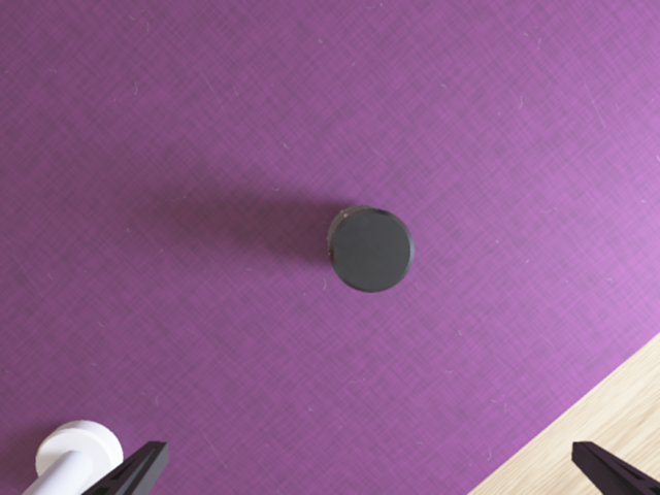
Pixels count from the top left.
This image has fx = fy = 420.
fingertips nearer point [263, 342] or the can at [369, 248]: The can at [369, 248]
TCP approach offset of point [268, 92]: 35.6 cm
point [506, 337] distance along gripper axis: 37.0 cm
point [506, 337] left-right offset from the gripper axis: 19.3 cm to the right
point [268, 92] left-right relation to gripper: Left
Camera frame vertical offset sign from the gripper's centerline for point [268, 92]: Up
